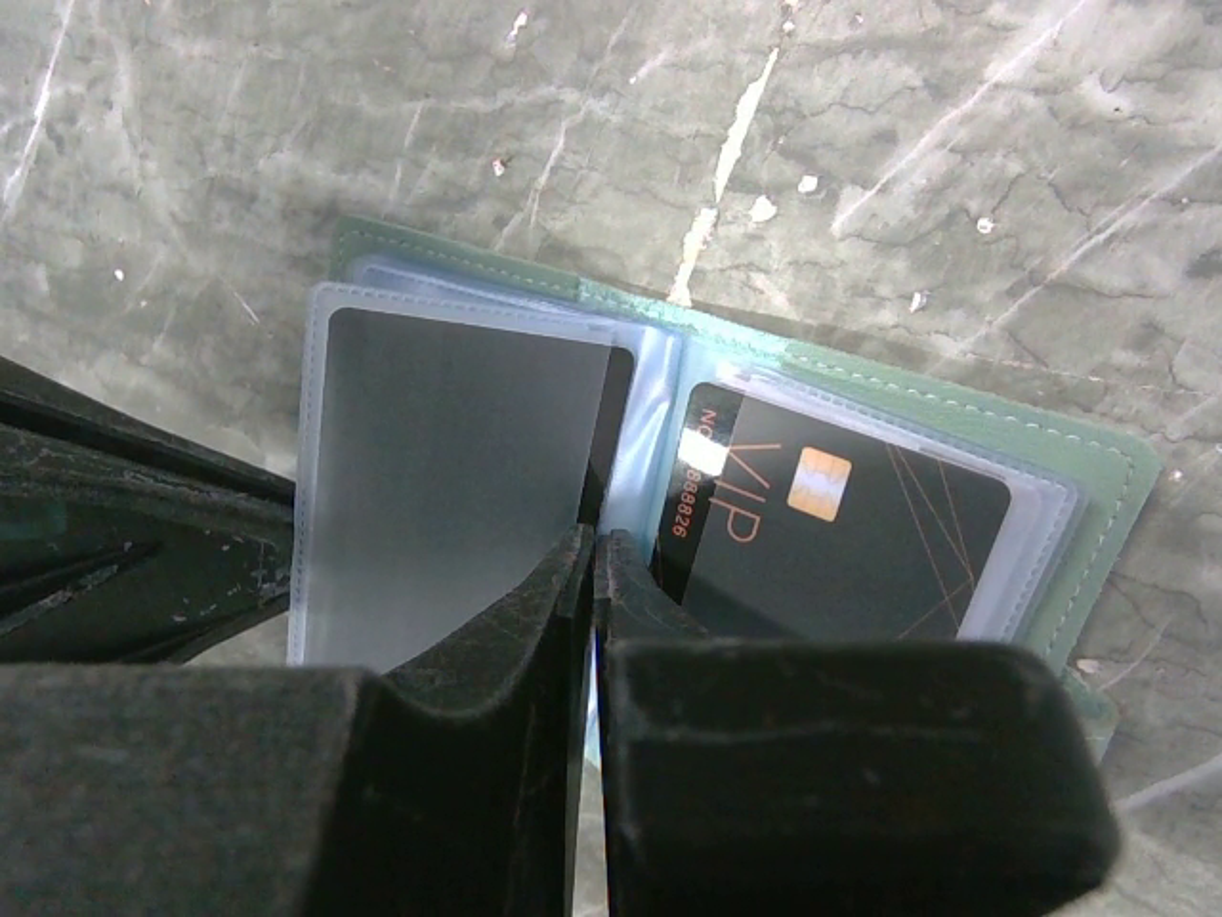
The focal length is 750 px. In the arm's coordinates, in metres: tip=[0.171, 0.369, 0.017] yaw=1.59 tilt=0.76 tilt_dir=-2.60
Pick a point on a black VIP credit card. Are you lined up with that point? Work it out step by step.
Black VIP credit card: pixel (860, 545)
Spot straight below the gripper: (625, 526)
Gap right in the picture ≈ 0.048 m
Gap up in the picture ≈ 0.008 m (measured in the arm's xy plane; from this camera angle, the point appears below the landing spot)
Picture right, in the arm's axes = (cos(yaw), sin(yaw)) = (cos(1.59), sin(1.59)) = (-0.019, 1.000)
Picture up, in the arm's axes = (-sin(yaw), cos(yaw)) = (-1.000, -0.019)
Move = gap right * picture right + gap up * picture up = 0.048 * (-0.019, 1.000) + 0.008 * (-1.000, -0.019) = (-0.009, 0.048) m
Goal = tip + move = (0.171, 0.369) + (-0.009, 0.048) = (0.162, 0.417) m
Distance to move = sqrt((-0.009)^2 + 0.048^2) = 0.049 m
Lined up (within 0.02 m)? 0.049 >= 0.02, so no
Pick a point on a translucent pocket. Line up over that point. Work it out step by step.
Translucent pocket: pixel (449, 478)
Spot straight below the gripper: (625, 526)
Gap right in the picture ≈ -0.023 m
Gap up in the picture ≈ 0.014 m
Picture right, in the arm's axes = (cos(yaw), sin(yaw)) = (cos(1.59), sin(1.59)) = (-0.019, 1.000)
Picture up, in the arm's axes = (-sin(yaw), cos(yaw)) = (-1.000, -0.019)
Move = gap right * picture right + gap up * picture up = -0.023 * (-0.019, 1.000) + 0.014 * (-1.000, -0.019) = (-0.014, -0.023) m
Goal = tip + move = (0.171, 0.369) + (-0.014, -0.023) = (0.157, 0.346) m
Distance to move = sqrt((-0.014)^2 + (-0.023)^2) = 0.027 m
Lined up already (within 0.02 m)? 0.027 >= 0.02, so no
